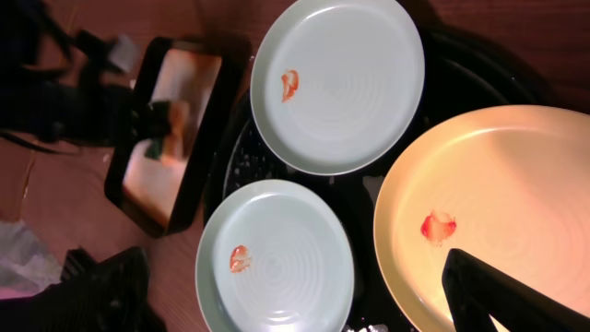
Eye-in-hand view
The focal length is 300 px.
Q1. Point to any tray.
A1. (364, 189)

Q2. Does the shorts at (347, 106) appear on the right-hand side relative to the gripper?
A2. I can't find the shorts in this picture.

